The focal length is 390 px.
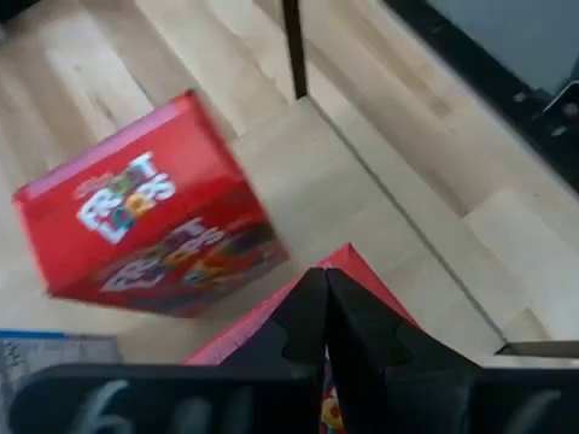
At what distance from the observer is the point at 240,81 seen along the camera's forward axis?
0.334m

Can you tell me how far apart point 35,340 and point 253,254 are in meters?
0.103

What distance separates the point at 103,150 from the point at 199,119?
0.108ft

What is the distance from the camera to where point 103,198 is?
11.9 centimetres

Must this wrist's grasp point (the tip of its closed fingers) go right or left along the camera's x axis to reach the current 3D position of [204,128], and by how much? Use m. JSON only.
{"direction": "left", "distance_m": 0.038}

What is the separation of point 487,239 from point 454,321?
0.086 metres

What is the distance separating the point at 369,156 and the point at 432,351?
0.249 meters

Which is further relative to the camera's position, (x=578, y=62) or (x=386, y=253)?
(x=578, y=62)

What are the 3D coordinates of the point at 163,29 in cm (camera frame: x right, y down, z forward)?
(-11.6, -17.3, 36.1)

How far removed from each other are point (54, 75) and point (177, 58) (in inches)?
4.62

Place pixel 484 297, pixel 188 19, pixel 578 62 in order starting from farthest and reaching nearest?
pixel 188 19 > pixel 578 62 > pixel 484 297

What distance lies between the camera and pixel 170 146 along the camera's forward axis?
0.122m

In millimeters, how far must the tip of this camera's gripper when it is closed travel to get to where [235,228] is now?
55

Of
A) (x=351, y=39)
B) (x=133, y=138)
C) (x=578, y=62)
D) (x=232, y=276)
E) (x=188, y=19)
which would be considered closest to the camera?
(x=133, y=138)

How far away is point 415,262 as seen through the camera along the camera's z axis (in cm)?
22.8

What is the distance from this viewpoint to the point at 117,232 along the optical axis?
0.386ft

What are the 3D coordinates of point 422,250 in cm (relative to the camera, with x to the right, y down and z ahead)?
(7.9, 2.0, 22.9)

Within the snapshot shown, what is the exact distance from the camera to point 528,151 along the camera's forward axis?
288 millimetres

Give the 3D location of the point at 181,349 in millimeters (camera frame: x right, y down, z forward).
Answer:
(-63, 77, 228)

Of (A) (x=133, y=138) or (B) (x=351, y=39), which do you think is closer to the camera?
(A) (x=133, y=138)

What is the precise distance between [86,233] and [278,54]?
0.881 feet

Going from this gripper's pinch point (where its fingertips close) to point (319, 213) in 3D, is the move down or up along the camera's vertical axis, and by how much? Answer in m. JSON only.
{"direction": "up", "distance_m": 0.022}

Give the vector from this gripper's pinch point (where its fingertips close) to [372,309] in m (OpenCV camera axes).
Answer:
(0.005, -0.002, -0.031)

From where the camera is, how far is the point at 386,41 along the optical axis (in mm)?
329

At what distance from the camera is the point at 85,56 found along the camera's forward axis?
0.362 metres

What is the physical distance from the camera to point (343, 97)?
0.318 metres

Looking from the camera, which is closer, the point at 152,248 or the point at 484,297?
the point at 152,248
